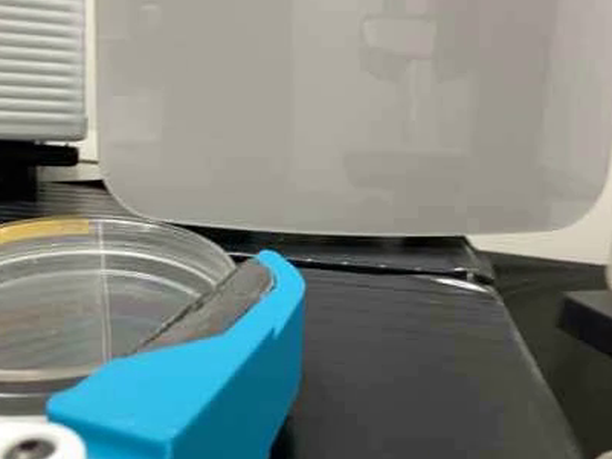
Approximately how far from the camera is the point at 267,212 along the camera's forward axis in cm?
31.2

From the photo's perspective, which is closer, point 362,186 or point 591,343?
point 591,343

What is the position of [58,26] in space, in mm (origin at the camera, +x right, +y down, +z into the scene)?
(-143, -117, 377)

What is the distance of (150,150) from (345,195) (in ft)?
0.307

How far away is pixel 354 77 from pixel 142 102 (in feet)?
0.318

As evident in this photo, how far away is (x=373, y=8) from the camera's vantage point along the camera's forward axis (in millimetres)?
287

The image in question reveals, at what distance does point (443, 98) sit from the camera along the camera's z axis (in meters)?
0.298

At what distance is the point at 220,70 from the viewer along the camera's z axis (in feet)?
0.964

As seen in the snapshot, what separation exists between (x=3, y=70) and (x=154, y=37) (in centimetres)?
13.6

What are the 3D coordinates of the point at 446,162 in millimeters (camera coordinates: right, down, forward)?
(64, -31, 307)

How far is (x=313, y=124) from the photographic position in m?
0.301

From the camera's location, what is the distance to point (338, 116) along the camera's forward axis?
30.0cm

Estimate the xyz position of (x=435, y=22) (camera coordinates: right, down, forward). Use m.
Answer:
(0.056, -0.090, 0.289)

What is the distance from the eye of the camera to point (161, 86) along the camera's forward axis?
296 millimetres

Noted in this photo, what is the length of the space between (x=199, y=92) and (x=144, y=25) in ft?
0.123

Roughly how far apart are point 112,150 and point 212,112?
5.1 cm

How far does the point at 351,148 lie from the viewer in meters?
0.304

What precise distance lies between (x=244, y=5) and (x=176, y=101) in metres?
0.052

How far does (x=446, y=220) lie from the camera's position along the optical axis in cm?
31.4

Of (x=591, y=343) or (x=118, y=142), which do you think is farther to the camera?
(x=118, y=142)

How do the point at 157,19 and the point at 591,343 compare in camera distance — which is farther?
the point at 157,19
